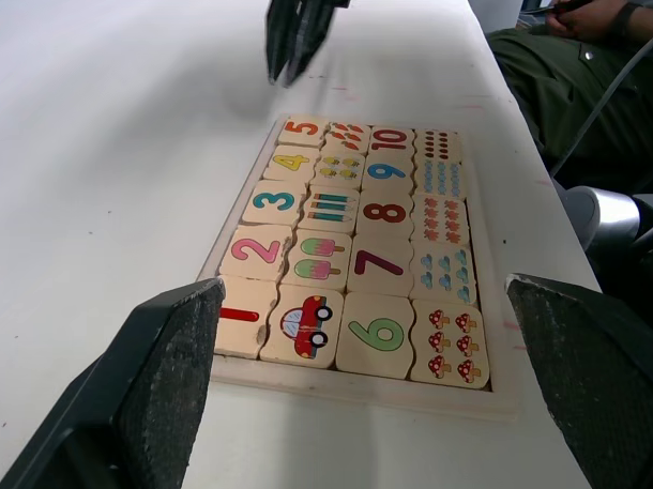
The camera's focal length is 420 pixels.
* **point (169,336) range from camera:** 70 millimetres.
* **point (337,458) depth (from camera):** 134 millimetres.
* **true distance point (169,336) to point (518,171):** 240 millimetres.
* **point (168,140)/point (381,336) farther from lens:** Point (168,140).
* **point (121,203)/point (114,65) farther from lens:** Point (114,65).
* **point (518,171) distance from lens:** 254 millimetres.
